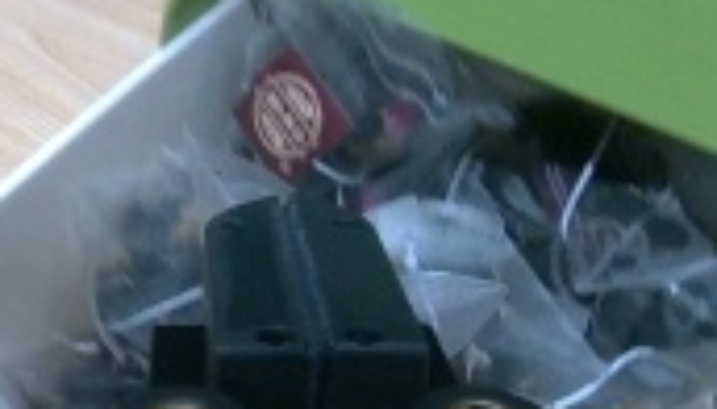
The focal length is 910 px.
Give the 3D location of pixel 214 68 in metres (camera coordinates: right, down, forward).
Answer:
(-0.031, -0.029, 0.194)

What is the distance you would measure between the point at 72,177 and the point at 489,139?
8.2 cm

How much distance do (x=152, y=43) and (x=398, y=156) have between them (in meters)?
0.224

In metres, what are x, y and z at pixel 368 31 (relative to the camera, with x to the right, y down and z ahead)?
(0.001, -0.031, 0.167)

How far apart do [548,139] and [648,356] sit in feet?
0.165

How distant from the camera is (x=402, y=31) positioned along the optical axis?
168 mm

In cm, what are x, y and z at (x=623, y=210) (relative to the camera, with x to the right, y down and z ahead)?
(4.7, 0.1, 17.6)

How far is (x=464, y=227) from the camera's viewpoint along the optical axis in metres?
0.176

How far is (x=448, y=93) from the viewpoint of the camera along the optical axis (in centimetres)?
17.4

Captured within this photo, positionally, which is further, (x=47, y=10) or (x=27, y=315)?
(x=47, y=10)

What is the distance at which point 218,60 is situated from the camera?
7.61 inches

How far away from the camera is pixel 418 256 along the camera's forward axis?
169 millimetres

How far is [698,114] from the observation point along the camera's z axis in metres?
0.164

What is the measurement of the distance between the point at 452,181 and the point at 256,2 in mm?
55

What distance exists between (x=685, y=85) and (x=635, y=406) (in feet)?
0.188

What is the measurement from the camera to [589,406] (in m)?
0.150

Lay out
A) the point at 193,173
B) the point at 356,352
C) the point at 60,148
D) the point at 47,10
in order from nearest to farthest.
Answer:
the point at 356,352 < the point at 60,148 < the point at 193,173 < the point at 47,10

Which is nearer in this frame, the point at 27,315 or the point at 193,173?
the point at 27,315

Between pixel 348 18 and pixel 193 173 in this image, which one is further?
pixel 193 173

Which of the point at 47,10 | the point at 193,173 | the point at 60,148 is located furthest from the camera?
the point at 47,10

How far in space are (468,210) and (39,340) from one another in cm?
8.8

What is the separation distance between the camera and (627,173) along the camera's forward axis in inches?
7.10

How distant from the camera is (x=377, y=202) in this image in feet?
0.578
